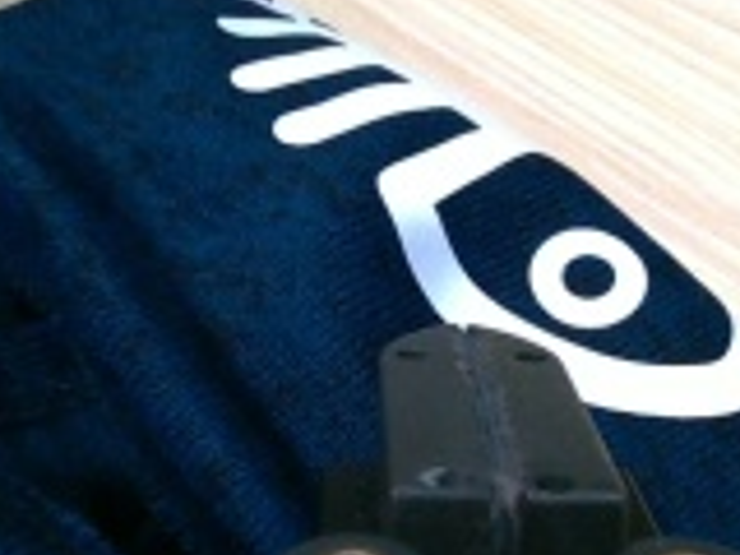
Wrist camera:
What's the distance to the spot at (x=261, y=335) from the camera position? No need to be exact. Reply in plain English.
About 14 cm from the camera.
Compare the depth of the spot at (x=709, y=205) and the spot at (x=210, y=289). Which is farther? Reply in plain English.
That would be the spot at (x=709, y=205).
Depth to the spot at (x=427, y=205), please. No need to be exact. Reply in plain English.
Depth: 17 cm.
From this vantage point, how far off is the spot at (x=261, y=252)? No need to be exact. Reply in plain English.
It's 16 cm away.
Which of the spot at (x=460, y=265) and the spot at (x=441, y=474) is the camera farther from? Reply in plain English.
The more distant is the spot at (x=460, y=265).
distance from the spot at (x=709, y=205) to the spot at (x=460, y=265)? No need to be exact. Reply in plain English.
The distance is about 10 cm.
